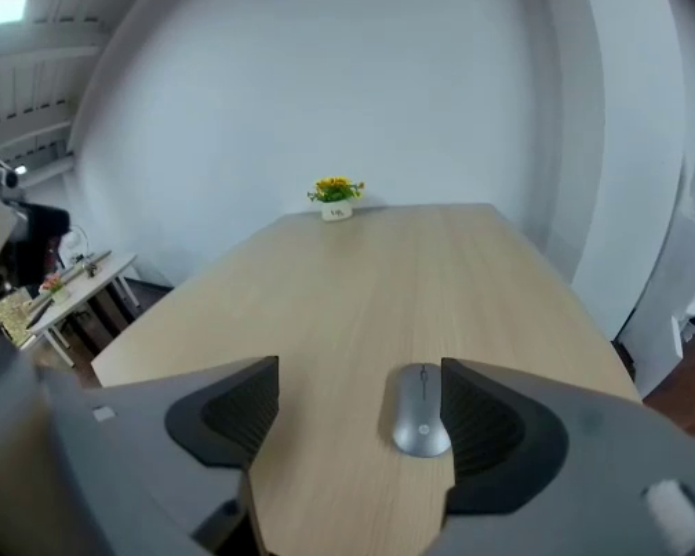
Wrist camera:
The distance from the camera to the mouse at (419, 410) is 7.6 inches.
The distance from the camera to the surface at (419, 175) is 29.7 inches.
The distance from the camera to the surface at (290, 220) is 37.0 inches.
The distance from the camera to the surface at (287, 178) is 35.5 inches.
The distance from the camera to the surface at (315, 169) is 33.4 inches.
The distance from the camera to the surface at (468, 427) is 2.4 inches.
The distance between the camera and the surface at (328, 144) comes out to 30.3 inches.
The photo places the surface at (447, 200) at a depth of 30.7 inches.
